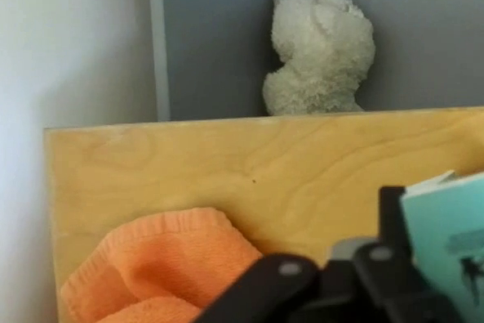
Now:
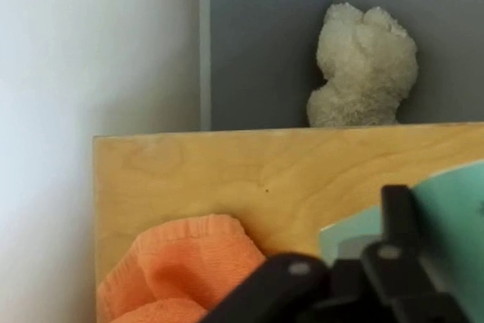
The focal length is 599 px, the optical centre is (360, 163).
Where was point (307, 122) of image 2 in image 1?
[264, 106]
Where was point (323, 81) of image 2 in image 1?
[280, 63]
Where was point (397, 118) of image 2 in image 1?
[356, 100]
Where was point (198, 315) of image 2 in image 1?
[191, 313]
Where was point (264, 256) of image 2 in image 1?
[256, 249]
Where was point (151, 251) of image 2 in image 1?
[126, 248]
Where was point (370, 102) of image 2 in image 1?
[332, 84]
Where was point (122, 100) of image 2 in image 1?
[65, 88]
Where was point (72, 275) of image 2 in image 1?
[23, 278]
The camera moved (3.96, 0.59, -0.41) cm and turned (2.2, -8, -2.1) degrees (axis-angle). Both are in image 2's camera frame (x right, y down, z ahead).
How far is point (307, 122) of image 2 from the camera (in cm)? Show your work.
Match in image 1: (264, 106)
Lens distortion: small
Corrected for the turn = (264, 106) rotated by (-2.2, 8, 2.1) degrees = (350, 128)
Shift in x = 350 - 307 = 43 px
Pixels from centre = 350 - 360 = -10 px
Depth = (focal length · move right - pixels from centre · move ahead) / shift = (599 · 3.96 - (-10) · (-0.41)) / 43 = (2372.04 - 4.1) / 43 = 2367.94 / 43 = 55.1 cm
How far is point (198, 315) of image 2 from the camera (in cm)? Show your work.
Match in image 1: (191, 313)
Lens distortion: small
Corrected for the turn = (191, 313) rotated by (-2.2, 8, 2.1) degrees = (272, 328)
Shift in x = 272 - 198 = 74 px
Pixels from centre = 272 - 360 = -88 px
Depth = (focal length · move right - pixels from centre · move ahead) / shift = (599 · 3.96 - (-88) · (-0.41)) / 74 = (2372.04 - 36.08) / 74 = 2335.96 / 74 = 31.6 cm
